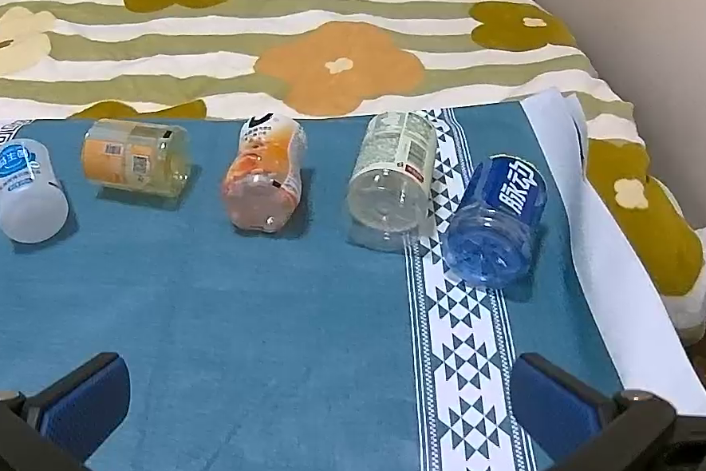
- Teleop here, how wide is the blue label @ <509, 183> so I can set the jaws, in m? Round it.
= 0.06
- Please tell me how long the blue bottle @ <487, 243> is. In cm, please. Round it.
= 10
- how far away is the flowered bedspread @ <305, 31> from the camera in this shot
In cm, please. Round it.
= 109
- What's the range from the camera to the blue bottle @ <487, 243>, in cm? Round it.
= 40
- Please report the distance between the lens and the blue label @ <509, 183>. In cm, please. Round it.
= 42
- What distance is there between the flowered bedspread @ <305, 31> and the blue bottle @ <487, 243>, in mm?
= 790
